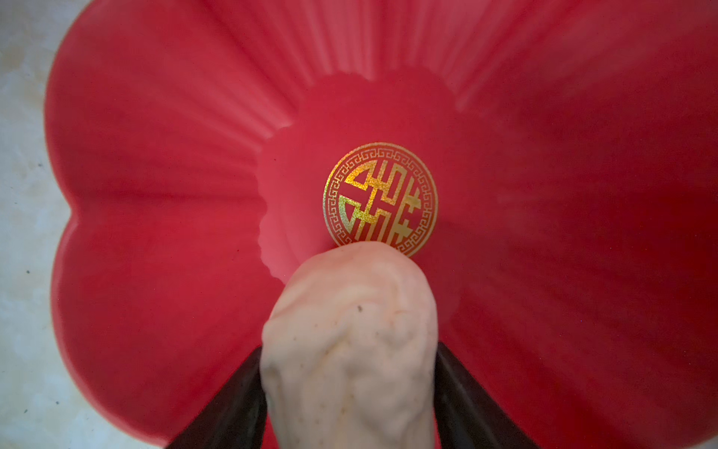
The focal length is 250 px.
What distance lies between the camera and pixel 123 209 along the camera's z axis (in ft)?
0.334

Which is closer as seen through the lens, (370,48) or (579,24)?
(579,24)

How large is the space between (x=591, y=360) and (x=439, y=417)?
2.63 inches

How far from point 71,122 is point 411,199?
0.145m

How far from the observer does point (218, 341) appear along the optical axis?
11.6 cm

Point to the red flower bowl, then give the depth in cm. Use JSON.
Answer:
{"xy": [155, 155], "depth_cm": 11.1}

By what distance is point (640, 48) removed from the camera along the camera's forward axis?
91mm

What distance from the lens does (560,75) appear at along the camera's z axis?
107mm

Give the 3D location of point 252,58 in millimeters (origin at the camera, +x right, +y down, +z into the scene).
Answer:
(-46, -69, 119)

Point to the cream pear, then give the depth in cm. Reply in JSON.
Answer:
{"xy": [350, 310], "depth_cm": 7.6}

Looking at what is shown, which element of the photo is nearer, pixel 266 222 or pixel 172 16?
pixel 172 16

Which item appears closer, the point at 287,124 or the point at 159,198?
the point at 159,198

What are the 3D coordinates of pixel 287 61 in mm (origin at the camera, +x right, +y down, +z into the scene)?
(-31, -72, 125)

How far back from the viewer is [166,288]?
4.39 inches

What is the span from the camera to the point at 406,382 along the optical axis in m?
0.073

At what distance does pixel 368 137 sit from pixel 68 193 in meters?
0.125

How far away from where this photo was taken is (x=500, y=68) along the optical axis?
0.117 m

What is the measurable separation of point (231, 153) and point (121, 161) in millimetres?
43

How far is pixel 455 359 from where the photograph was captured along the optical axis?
0.084 meters
